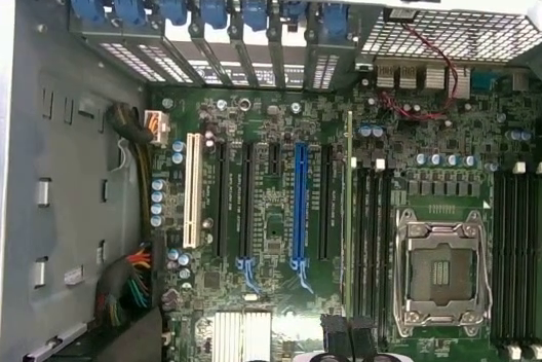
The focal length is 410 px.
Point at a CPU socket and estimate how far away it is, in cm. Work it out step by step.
Position in the image: (441, 273)
Edge pixels: (442, 222), (442, 325)
Apparent size = 325 - 222 = 103 px
Real size ≈ 8.3 cm
Distance = focal length * real size / apparent size = 410 * 8.3 / 103 = 33.0 cm
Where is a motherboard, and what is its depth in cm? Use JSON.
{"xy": [304, 206], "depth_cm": 32.0}
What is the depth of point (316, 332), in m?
0.322
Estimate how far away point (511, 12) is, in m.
0.183
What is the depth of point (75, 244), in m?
0.223
